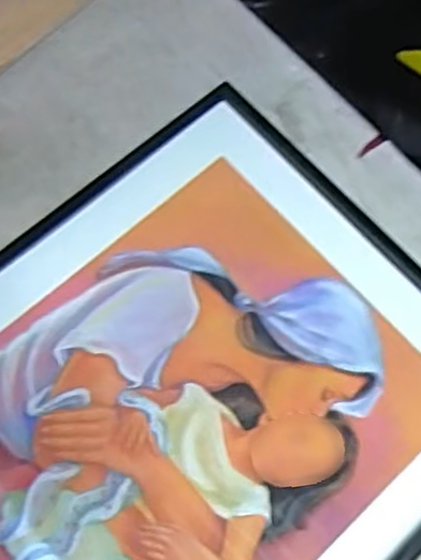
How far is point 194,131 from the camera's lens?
0.846 metres

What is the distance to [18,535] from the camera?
0.655 meters

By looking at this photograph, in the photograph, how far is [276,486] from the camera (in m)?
0.723

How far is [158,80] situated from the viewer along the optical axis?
859 mm

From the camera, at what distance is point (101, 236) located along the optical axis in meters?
0.782

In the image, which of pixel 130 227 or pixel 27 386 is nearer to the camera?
pixel 27 386

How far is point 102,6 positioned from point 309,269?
40.1 centimetres

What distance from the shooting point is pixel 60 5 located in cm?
86.5

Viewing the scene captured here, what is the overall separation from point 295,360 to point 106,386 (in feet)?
0.674

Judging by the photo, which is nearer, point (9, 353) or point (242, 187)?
point (9, 353)

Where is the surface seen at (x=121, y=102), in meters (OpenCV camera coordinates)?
(-0.104, -0.204, 0.850)

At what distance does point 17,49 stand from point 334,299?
458mm

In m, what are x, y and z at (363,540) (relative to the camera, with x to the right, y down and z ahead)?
(0.153, 0.262, 0.710)

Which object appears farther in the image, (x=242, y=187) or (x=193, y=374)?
(x=242, y=187)

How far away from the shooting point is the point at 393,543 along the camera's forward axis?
707 millimetres

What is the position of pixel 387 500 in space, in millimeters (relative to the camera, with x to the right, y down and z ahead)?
(179, 226, 728)

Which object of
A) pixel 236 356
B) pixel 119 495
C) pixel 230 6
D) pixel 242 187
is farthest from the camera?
pixel 230 6

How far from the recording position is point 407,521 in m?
0.718

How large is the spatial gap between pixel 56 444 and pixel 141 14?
0.528 m

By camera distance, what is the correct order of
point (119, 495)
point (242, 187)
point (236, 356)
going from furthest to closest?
point (242, 187), point (236, 356), point (119, 495)

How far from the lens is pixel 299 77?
0.905m

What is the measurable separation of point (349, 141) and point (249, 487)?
0.427 m

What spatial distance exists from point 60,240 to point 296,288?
263 mm
